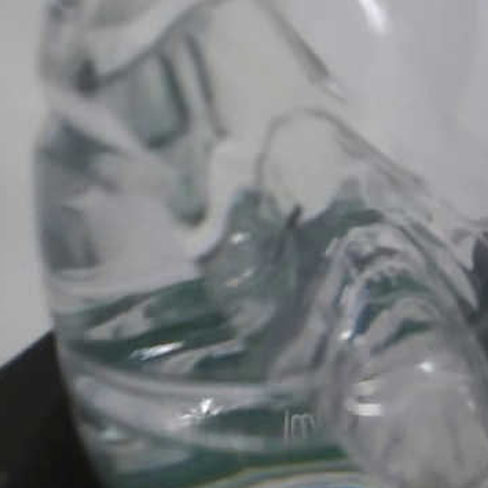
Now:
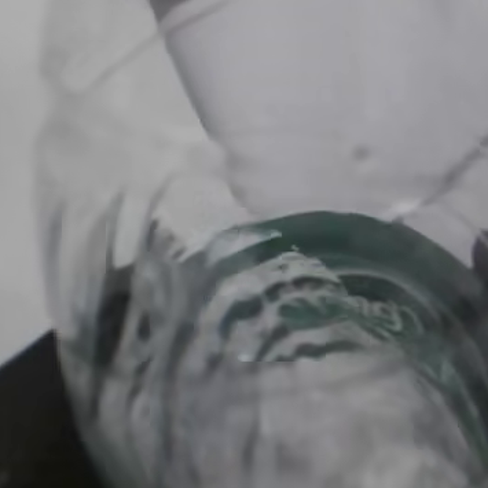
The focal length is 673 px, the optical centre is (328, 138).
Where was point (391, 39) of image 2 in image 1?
out of view
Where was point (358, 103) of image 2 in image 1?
[447, 122]
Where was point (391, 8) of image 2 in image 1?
out of view
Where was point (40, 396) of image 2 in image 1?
on the gripper
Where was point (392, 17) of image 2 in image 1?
out of view
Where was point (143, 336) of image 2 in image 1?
on the gripper
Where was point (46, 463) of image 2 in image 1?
on the gripper
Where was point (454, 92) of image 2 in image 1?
out of view
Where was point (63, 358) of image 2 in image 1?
on the gripper
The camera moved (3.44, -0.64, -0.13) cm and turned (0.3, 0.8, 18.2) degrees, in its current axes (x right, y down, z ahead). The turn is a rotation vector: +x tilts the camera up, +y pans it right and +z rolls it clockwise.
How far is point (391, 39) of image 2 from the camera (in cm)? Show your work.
Match in image 1: out of view, so can't triangulate
Depth ≈ 32.9 cm
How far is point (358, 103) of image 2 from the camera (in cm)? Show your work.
Match in image 1: (447, 122)
Lens distortion: small
Corrected for the turn = (447, 122) rotated by (-0.3, -0.8, -18.2) degrees = (427, 91)
Parallax in x = 427 − 358 = 69 px
Pixels from centre = 427 − 328 = 99 px
Depth = (focal length × move right − pixels from centre × move ahead) ÷ parallax = (673 × 3.44 − 99 × (-0.13)) ÷ 69 = (2315.12 − (-12.87)) ÷ 69 = 2327.99 ÷ 69 = 33.7 cm
